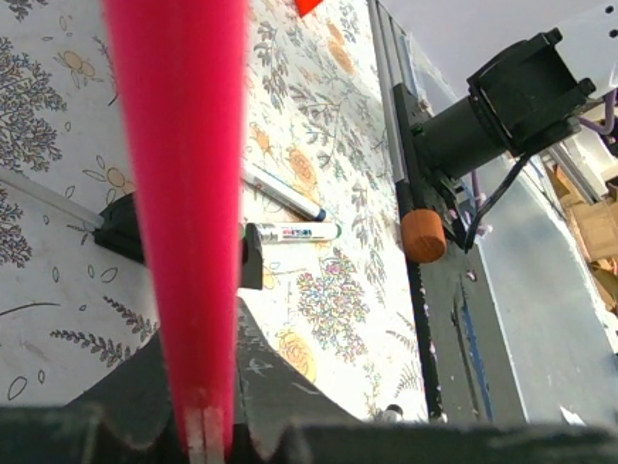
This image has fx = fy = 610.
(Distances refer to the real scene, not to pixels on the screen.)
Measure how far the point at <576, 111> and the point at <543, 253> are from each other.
35.0 centimeters

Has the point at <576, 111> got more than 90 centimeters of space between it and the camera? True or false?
false

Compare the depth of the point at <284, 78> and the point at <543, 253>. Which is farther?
the point at <543, 253>

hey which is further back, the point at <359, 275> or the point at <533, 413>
the point at <533, 413>

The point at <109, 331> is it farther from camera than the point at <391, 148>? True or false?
false

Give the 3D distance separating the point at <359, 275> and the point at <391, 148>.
20.8 centimeters

